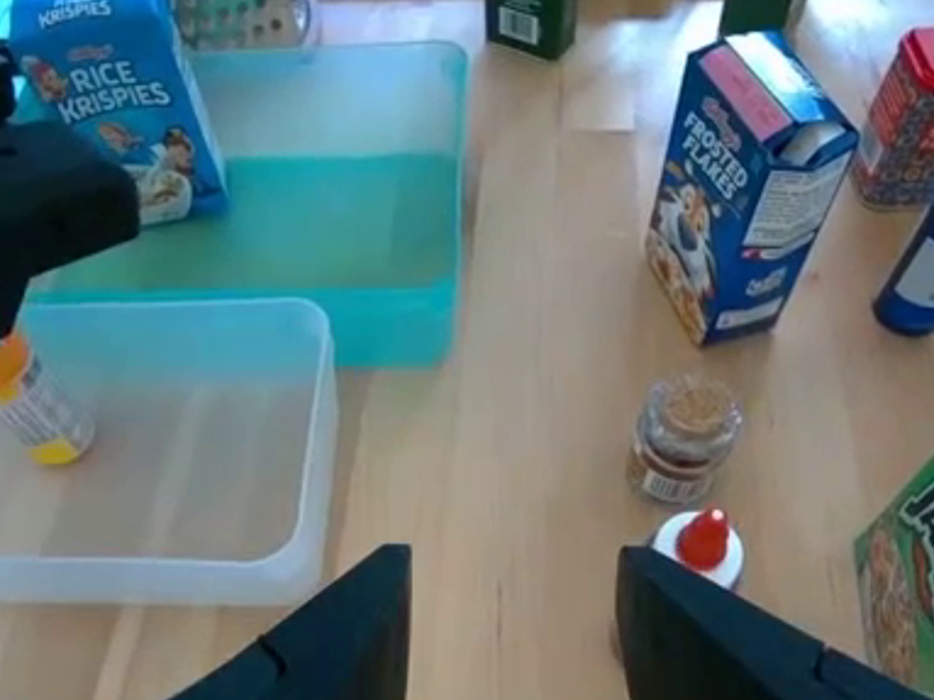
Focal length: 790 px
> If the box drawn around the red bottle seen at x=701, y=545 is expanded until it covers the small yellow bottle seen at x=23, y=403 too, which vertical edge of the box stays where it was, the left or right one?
right
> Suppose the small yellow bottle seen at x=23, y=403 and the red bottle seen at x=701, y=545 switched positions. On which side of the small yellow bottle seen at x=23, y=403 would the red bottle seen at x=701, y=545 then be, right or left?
left
